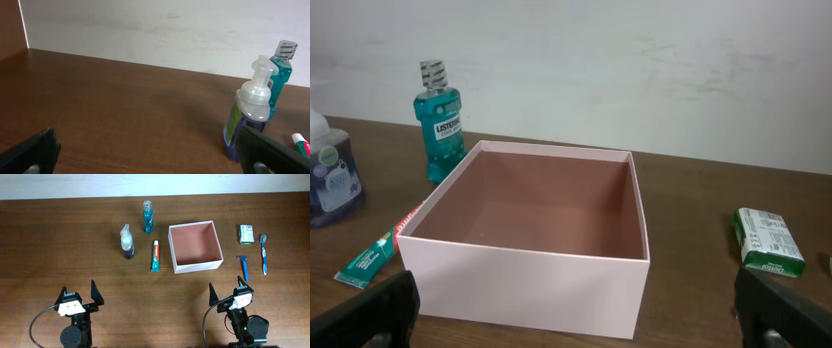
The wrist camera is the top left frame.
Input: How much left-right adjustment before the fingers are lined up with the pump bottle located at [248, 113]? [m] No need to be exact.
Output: Close to 0.15 m to the right.
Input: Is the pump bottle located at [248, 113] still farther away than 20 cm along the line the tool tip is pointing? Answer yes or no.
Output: no
